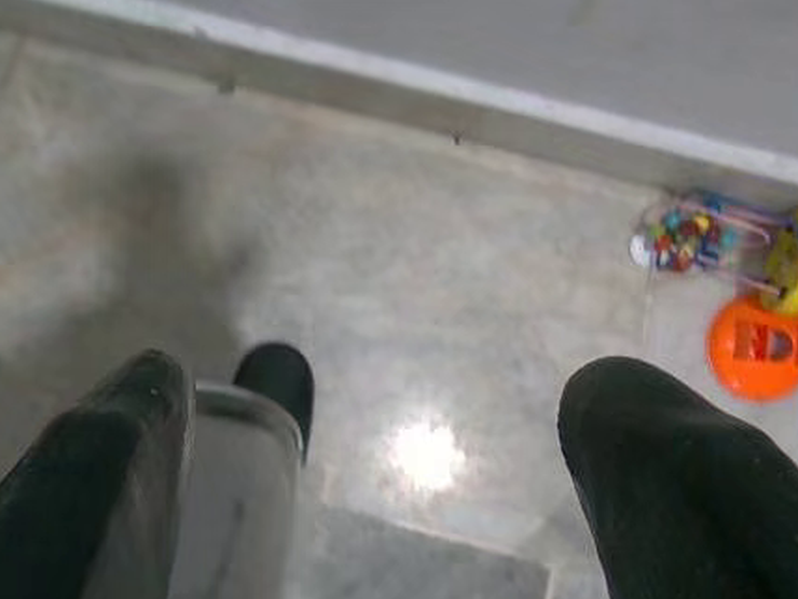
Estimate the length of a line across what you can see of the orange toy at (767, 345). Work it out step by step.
True size ~ 7.6 cm
Endpoints: (763, 401), (770, 311)
Apparent size = sqrt((770 - 763)**2 + (401 - 311)**2) = 90 px
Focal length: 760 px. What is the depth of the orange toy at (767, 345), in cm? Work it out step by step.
Depth = focal length * true size / apparent size = 760 * 7.6 / 90 = 64.2 cm
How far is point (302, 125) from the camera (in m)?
0.639
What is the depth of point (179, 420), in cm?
9.2
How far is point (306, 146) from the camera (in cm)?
63.9
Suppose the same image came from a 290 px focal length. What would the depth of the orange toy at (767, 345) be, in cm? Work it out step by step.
Depth = focal length * true size / apparent size = 290 * 7.6 / 90 = 24.5 cm
